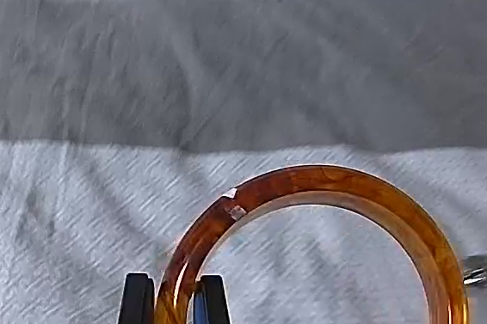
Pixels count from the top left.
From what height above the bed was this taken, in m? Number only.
0.225
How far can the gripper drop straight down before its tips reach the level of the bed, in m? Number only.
0.102
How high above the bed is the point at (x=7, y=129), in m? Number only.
0.000
